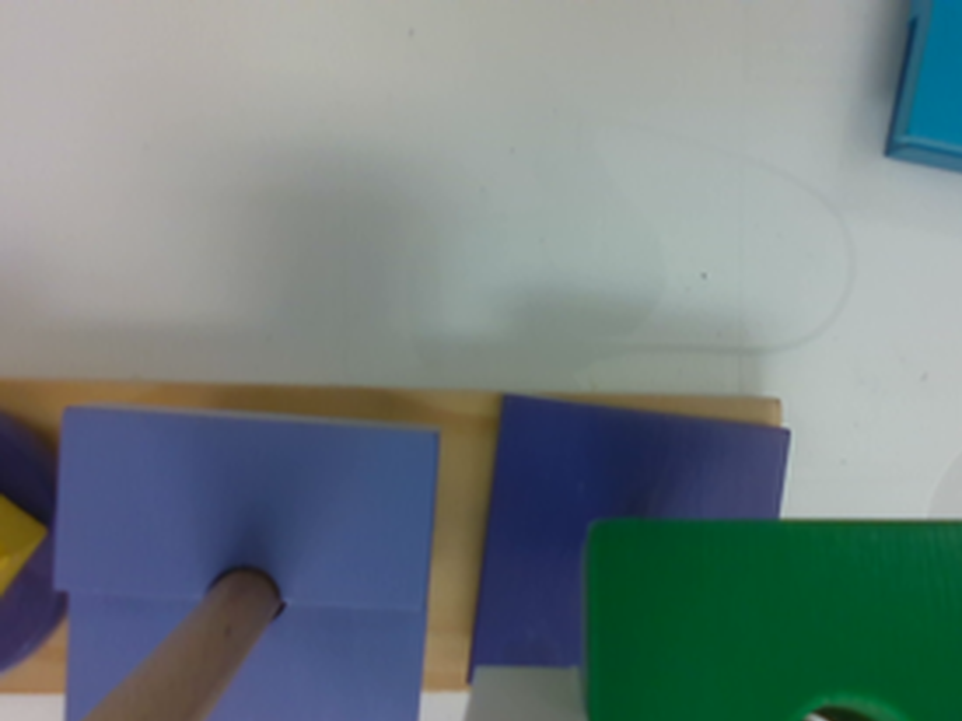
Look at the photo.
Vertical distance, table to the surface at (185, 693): 6.2 inches
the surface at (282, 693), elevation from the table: 3.2 inches
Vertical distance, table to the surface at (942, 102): 0.9 inches
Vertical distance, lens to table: 12.6 inches
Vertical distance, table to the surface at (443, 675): 0.7 inches
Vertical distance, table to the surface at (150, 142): 0.0 inches
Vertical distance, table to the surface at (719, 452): 1.4 inches
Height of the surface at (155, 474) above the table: 3.6 inches
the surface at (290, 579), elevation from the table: 3.5 inches
